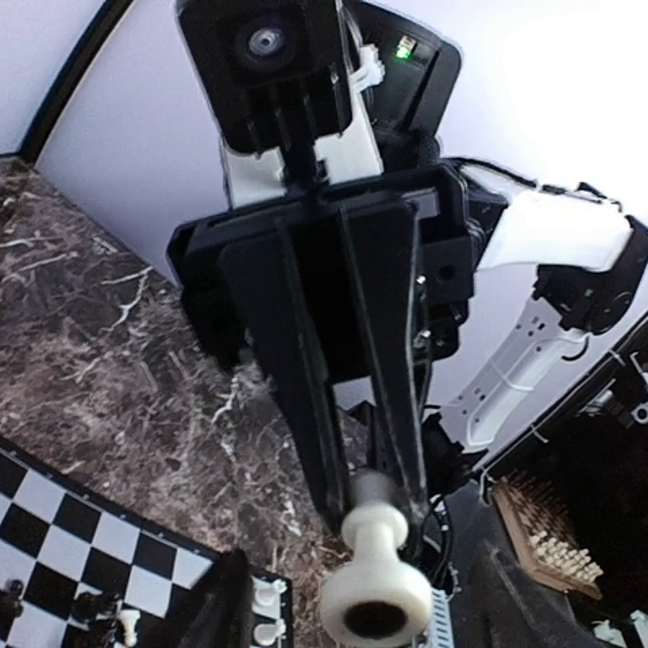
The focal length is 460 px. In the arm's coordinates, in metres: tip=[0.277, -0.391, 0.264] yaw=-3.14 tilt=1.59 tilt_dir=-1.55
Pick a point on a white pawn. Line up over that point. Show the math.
White pawn: at (127, 617)
Where the gripper would land: (362, 571)
Offset right in the image ~ -0.002 m
Offset up in the image ~ 0.076 m, ignoring height (the point only appears below the landing spot because of the viewpoint)
Image right, in the arm's axes = (cos(yaw), sin(yaw)) = (cos(-3.14), sin(-3.14)) = (-1.000, -0.002)
Image up, in the arm's axes = (-sin(yaw), cos(yaw)) = (0.002, -1.000)
Move = offset right * image right + offset up * image up = -0.002 * (-1.000, -0.002) + 0.076 * (0.002, -1.000) = (0.002, -0.076) m
Goal = tip + move = (0.277, -0.391) + (0.002, -0.076) = (0.279, -0.467) m
Length of the move = sqrt(0.002**2 + (-0.076)**2) = 0.076 m
Already lined up (within 0.02 m)? 0.076 >= 0.02, so no
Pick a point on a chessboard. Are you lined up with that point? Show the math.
Chessboard: at (14, 520)
Where the gripper would land: (362, 571)
Offset right in the image ~ -0.096 m
Offset up in the image ~ 0.096 m
Image right, in the arm's axes = (cos(yaw), sin(yaw)) = (cos(-3.14), sin(-3.14)) = (-1.000, -0.002)
Image up, in the arm's axes = (-sin(yaw), cos(yaw)) = (0.002, -1.000)
Move = offset right * image right + offset up * image up = -0.096 * (-1.000, -0.002) + 0.096 * (0.002, -1.000) = (0.096, -0.096) m
Goal = tip + move = (0.277, -0.391) + (0.096, -0.096) = (0.373, -0.487) m
Length of the move = sqrt(0.096**2 + (-0.096)**2) = 0.136 m
Lined up (within 0.02 m)? 0.136 >= 0.02, so no
